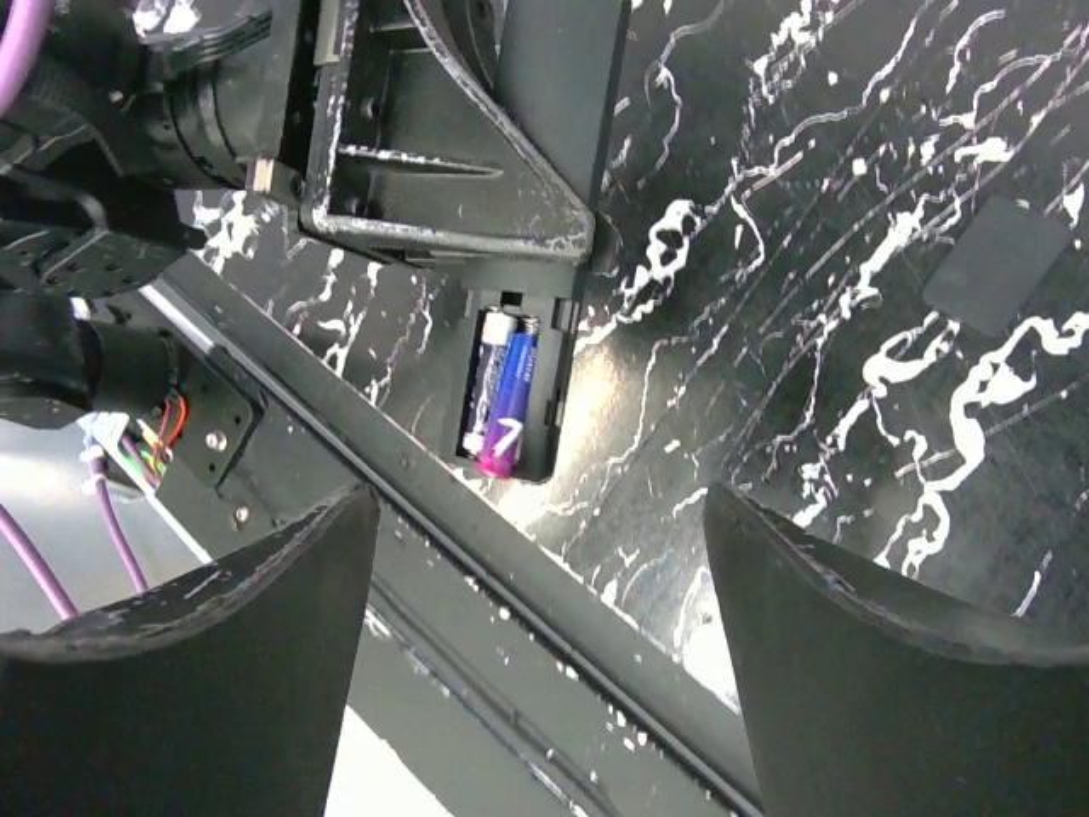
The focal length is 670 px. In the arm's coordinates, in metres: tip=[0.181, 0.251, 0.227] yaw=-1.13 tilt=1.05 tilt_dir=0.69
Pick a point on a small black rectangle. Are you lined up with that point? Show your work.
Small black rectangle: pixel (1011, 245)
Where the gripper would land if lowered vertically: (716, 499)
Gap right in the picture ≈ 0.138 m
Gap up in the picture ≈ 0.112 m
Picture right, in the arm's axes = (cos(yaw), sin(yaw)) = (cos(-1.13), sin(-1.13)) = (0.427, -0.904)
Picture up, in the arm's axes = (-sin(yaw), cos(yaw)) = (0.904, 0.427)
Move = gap right × picture right + gap up × picture up = 0.138 × (0.427, -0.904) + 0.112 × (0.904, 0.427) = (0.160, -0.077) m
New position = tip + move = (0.181, 0.251) + (0.160, -0.077) = (0.341, 0.174) m
Distance to move = √(0.160² + (-0.077)²) = 0.178 m
Lined up (within 0.02 m)? 0.178 ≥ 0.02, so no
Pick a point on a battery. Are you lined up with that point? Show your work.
Battery: pixel (497, 331)
Where the gripper would land if lowered vertically: (716, 499)
Gap right in the picture ≈ -0.031 m
Gap up in the picture ≈ 0.051 m
Picture right, in the arm's axes = (cos(yaw), sin(yaw)) = (cos(-1.13), sin(-1.13)) = (0.427, -0.904)
Picture up, in the arm's axes = (-sin(yaw), cos(yaw)) = (0.904, 0.427)
Move = gap right × picture right + gap up × picture up = -0.031 × (0.427, -0.904) + 0.051 × (0.904, 0.427) = (0.033, 0.050) m
New position = tip + move = (0.181, 0.251) + (0.033, 0.050) = (0.214, 0.301) m
Distance to move = √(0.033² + 0.050²) = 0.060 m
Lined up (within 0.02 m)? 0.060 ≥ 0.02, so no
